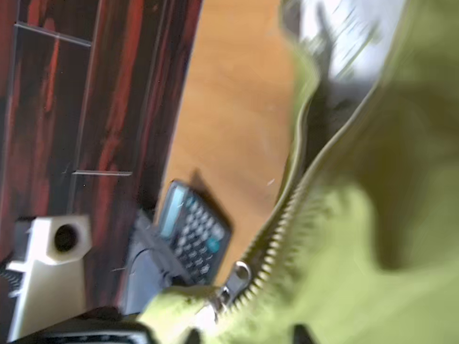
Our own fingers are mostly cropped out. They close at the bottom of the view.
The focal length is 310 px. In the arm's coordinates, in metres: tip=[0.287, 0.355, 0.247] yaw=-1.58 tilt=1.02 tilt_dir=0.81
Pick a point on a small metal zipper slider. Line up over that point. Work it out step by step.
Small metal zipper slider: pixel (237, 277)
Spot straight below the gripper: (238, 342)
Error right in the picture: about -0.068 m
Error up in the picture: about 0.002 m
Picture right, in the arm's axes = (cos(yaw), sin(yaw)) = (cos(-1.58), sin(-1.58)) = (-0.009, -1.000)
Picture up, in the arm's axes = (-sin(yaw), cos(yaw)) = (1.000, -0.009)
Move = error right * picture right + error up * picture up = -0.068 * (-0.009, -1.000) + 0.002 * (1.000, -0.009) = (0.003, 0.068) m
Target = tip + move = (0.287, 0.355) + (0.003, 0.068) = (0.290, 0.423) m
Length of the move = sqrt(0.003^2 + 0.068^2) = 0.068 m
Already lined up (within 0.02 m)? 0.068 >= 0.02, so no
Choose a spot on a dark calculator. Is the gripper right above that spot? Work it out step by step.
Dark calculator: pixel (197, 236)
Spot straight below the gripper: (238, 342)
Error right in the picture: about -0.362 m
Error up in the picture: about 0.005 m
Picture right, in the arm's axes = (cos(yaw), sin(yaw)) = (cos(-1.58), sin(-1.58)) = (-0.009, -1.000)
Picture up, in the arm's axes = (-sin(yaw), cos(yaw)) = (1.000, -0.009)
Move = error right * picture right + error up * picture up = -0.362 * (-0.009, -1.000) + 0.005 * (1.000, -0.009) = (0.008, 0.362) m
Target = tip + move = (0.287, 0.355) + (0.008, 0.362) = (0.295, 0.717) m
Length of the move = sqrt(0.008^2 + 0.362^2) = 0.362 m
Lined up (within 0.02 m)? 0.362 >= 0.02, so no
